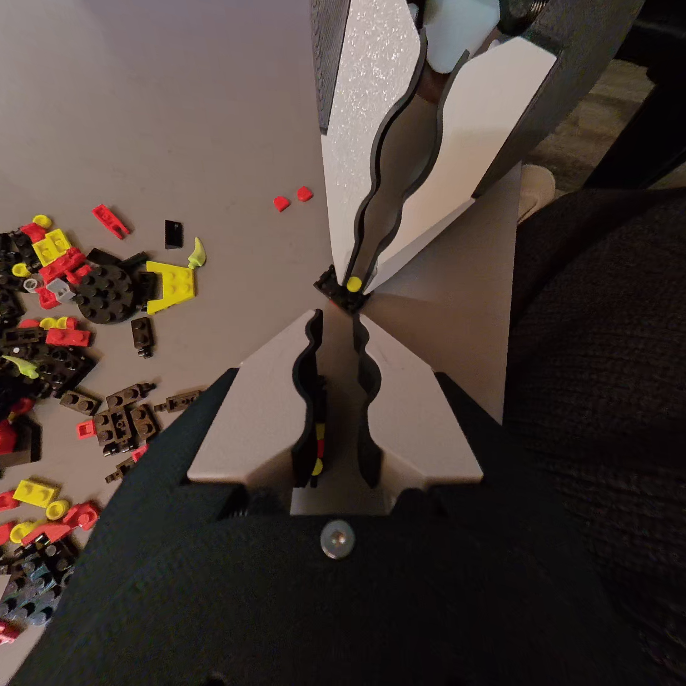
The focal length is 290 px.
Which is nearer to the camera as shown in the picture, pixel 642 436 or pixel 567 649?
pixel 567 649

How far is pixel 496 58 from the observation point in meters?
0.09

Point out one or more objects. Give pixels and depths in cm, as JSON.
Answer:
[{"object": "black round plate", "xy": [105, 293], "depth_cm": 15.4}, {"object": "yellow wedge plate", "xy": [172, 284], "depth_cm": 15.9}]

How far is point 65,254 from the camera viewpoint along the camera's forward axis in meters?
0.16

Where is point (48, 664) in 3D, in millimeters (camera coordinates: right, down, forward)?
(-41, 45, 40)

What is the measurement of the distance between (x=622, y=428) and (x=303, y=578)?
0.409 feet

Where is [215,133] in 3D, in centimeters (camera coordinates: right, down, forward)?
(-8.3, -13.6, 18.6)

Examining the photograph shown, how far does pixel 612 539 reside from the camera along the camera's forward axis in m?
0.09

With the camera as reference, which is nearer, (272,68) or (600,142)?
(272,68)

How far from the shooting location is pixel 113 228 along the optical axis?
0.535 feet

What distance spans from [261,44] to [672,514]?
327 millimetres

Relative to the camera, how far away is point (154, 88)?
0.628 ft

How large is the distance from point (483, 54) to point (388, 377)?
0.10 metres

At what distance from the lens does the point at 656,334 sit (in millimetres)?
113

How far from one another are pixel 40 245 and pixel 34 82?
123mm

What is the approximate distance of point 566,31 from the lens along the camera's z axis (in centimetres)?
8.1

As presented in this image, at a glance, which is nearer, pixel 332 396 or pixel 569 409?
pixel 569 409

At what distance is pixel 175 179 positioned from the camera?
0.18 metres
